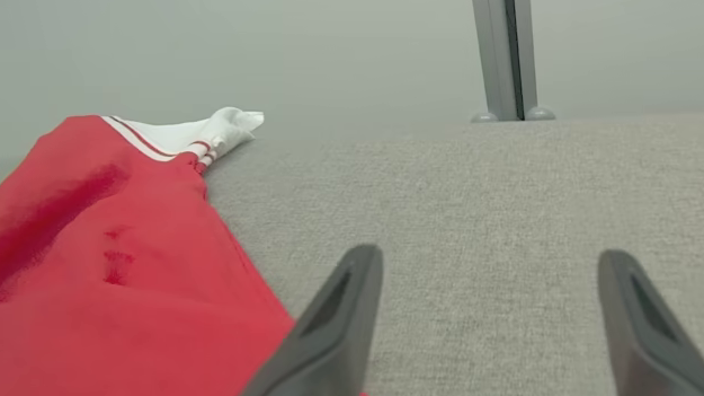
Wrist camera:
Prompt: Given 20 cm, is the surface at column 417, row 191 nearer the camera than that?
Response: no

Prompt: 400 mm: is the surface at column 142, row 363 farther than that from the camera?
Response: no

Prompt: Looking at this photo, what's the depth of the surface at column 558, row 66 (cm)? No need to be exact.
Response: Estimated at 62 cm.

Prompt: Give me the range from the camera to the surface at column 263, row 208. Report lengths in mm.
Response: Approximately 336 mm.

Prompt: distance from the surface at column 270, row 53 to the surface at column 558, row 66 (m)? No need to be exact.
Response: Best guess: 0.36 m.

